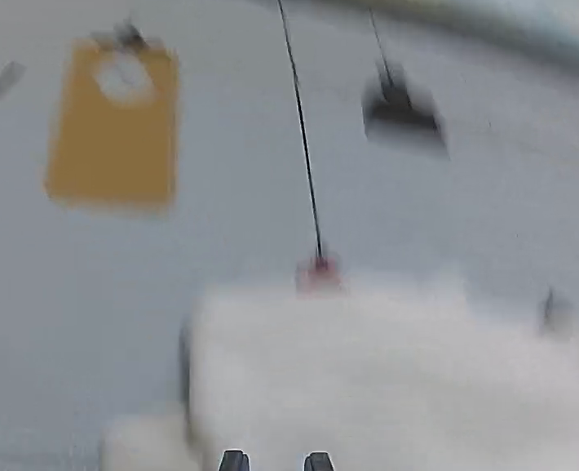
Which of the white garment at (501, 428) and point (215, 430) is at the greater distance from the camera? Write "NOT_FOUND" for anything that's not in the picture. The white garment at (501, 428)
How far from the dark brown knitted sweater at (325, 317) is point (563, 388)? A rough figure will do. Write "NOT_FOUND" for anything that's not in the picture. NOT_FOUND
